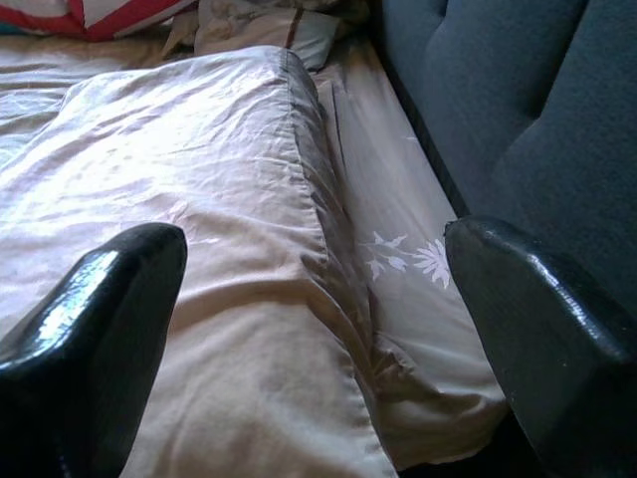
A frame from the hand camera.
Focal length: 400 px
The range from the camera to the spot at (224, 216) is 0.336 meters.
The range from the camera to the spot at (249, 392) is 0.229 meters.
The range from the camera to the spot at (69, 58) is 0.882 meters.
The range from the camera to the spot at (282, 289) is 0.274 meters.
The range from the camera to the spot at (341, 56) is 0.834 meters.
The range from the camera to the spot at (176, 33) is 0.841 meters.
